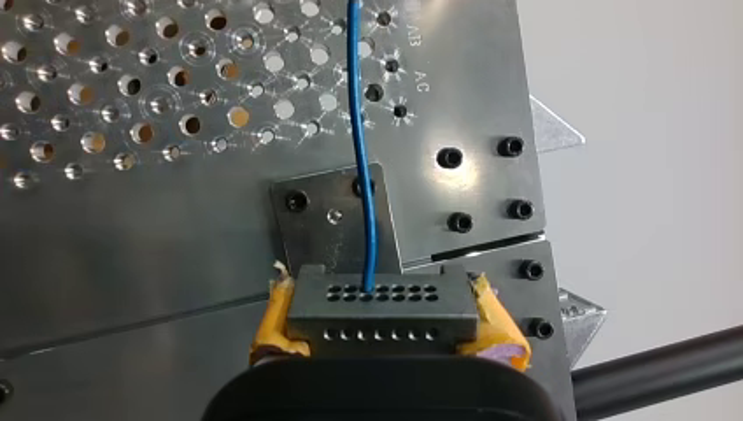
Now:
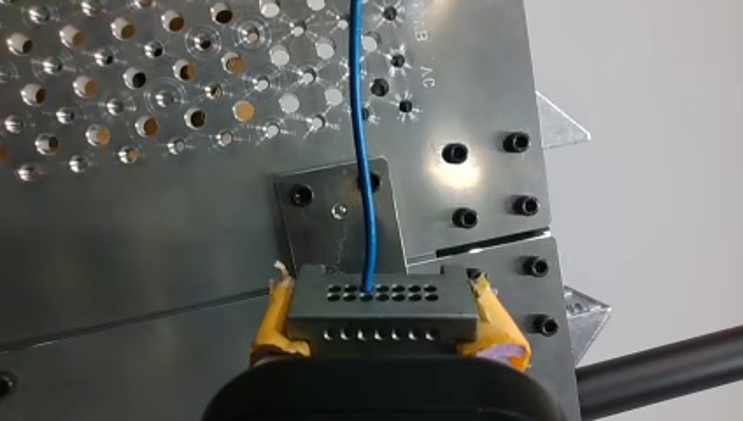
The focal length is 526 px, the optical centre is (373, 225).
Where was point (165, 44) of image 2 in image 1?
[159, 51]
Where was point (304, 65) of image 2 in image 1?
[298, 71]
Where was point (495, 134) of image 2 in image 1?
[489, 138]
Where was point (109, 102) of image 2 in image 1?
[104, 109]
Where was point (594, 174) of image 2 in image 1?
[589, 177]
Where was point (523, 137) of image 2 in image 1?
[517, 141]
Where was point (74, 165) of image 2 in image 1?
[69, 172]
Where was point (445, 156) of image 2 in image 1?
[440, 161]
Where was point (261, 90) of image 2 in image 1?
[256, 96]
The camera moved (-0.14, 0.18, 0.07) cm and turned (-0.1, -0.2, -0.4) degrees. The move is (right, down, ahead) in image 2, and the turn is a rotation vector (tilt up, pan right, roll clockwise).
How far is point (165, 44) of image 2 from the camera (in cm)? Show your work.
In image 1: (159, 51)
Lens distortion: small
Without the rotation = (159, 51) rotated by (0.1, 0.2, 0.4) degrees = (162, 49)
Disparity in y = 49 - 44 = 5 px, too small to triangulate
Depth by eye ≈ 21.9 cm
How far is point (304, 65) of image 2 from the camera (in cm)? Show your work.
In image 1: (298, 71)
Lens distortion: small
Without the rotation = (298, 71) rotated by (0.1, 0.2, 0.4) degrees = (301, 70)
Disparity in y = 70 - 65 = 5 px, too small to triangulate
Depth by eye ≈ 22.9 cm
